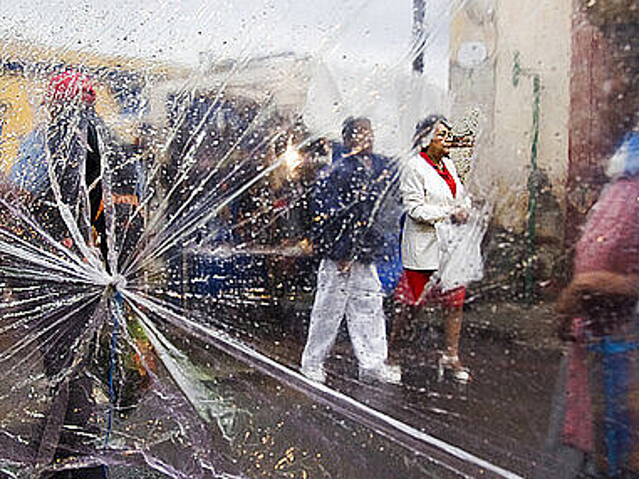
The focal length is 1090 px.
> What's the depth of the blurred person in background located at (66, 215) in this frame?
3.73 meters
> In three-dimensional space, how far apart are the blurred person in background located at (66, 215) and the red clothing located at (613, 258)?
1.83 meters
